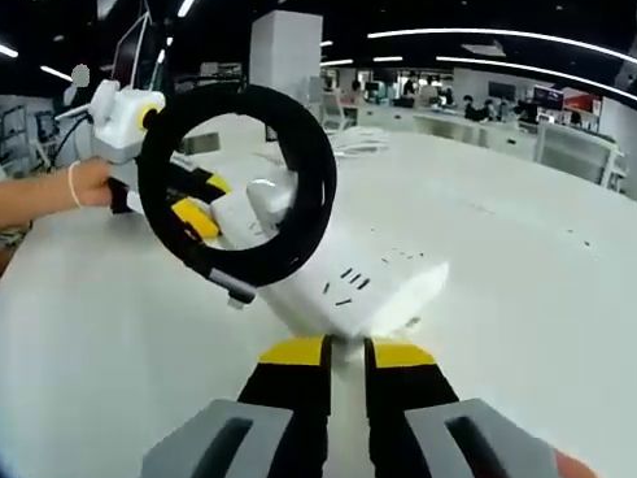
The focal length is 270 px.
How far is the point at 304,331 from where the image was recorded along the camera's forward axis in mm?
149

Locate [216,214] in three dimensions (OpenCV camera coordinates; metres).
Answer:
(-0.100, -0.022, 0.253)

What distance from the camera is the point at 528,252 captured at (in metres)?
0.21

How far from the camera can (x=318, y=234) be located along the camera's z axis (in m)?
0.13

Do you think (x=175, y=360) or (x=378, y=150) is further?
(x=378, y=150)

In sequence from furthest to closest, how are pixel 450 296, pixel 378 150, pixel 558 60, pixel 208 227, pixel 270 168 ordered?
pixel 558 60 > pixel 378 150 > pixel 270 168 > pixel 208 227 > pixel 450 296

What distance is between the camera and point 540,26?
6.775ft

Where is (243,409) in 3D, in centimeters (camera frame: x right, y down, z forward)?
(-2.2, 4.8, 6.4)

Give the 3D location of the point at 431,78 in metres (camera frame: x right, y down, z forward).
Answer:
(2.080, -3.026, 4.208)

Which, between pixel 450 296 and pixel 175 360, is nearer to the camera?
pixel 175 360

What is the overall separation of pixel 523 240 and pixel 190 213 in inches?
13.53

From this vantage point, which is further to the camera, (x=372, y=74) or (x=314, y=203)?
(x=372, y=74)

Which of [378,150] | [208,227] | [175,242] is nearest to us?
[175,242]

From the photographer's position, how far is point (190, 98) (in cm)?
10.2

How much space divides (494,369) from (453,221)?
191 millimetres

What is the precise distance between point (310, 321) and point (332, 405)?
0.05 metres

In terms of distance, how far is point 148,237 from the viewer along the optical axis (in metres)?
0.25

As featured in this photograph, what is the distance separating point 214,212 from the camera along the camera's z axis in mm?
255

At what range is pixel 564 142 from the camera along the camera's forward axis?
839 millimetres

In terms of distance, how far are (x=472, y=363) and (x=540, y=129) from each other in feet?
4.60

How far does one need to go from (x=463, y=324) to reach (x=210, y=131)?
6.985 feet

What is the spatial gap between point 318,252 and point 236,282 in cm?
5.8

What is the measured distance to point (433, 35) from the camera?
3.58 metres
